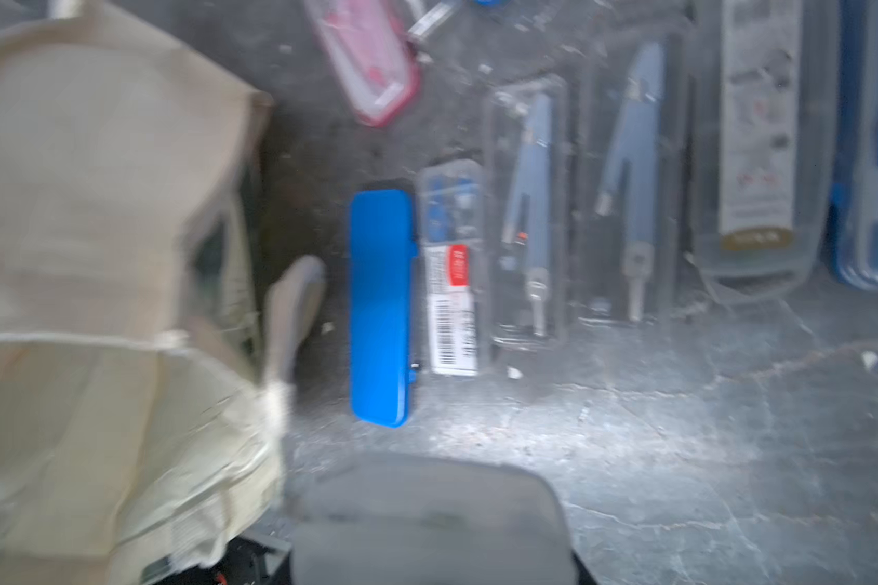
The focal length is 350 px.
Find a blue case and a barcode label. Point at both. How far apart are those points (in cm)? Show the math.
Blue case: at (382, 248), depth ≈ 26.3 cm
Barcode label: at (451, 300), depth ≈ 25.3 cm
Gap across the image ≈ 6.3 cm
Depth gap = 26.3 - 25.3 = 1.0 cm
Total distance = sqrt(gap across the image^2 + depth gap^2) = sqrt(6.3^2 + 1.0^2) = 6.4 cm
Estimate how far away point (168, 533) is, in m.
0.25
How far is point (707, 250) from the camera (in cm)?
18.4
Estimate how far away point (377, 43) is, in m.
0.26
